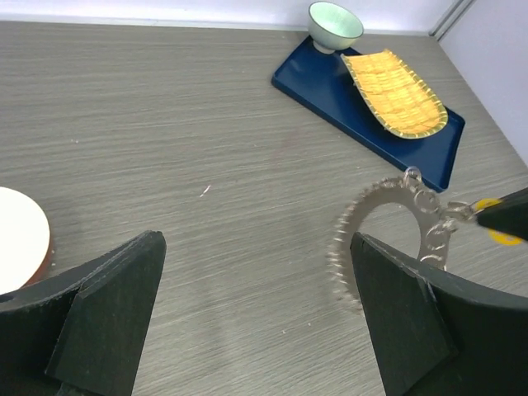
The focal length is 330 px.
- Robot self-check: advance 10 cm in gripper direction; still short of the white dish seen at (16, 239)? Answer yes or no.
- no
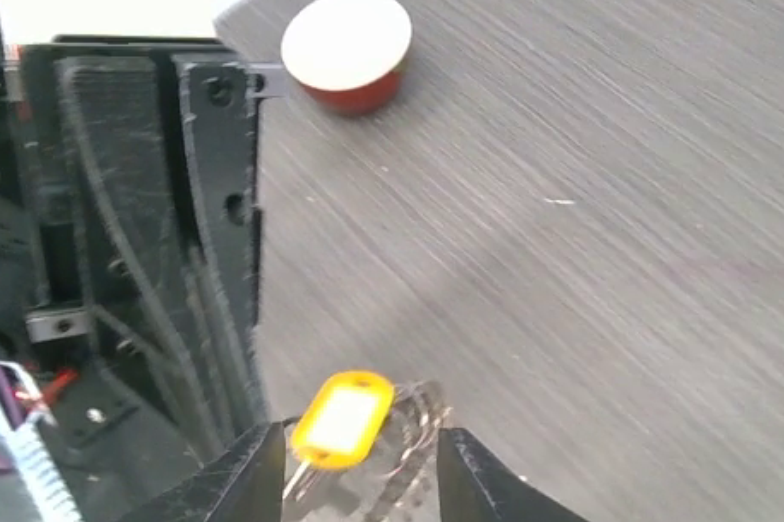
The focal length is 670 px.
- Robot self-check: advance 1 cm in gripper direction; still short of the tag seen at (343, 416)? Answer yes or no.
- yes
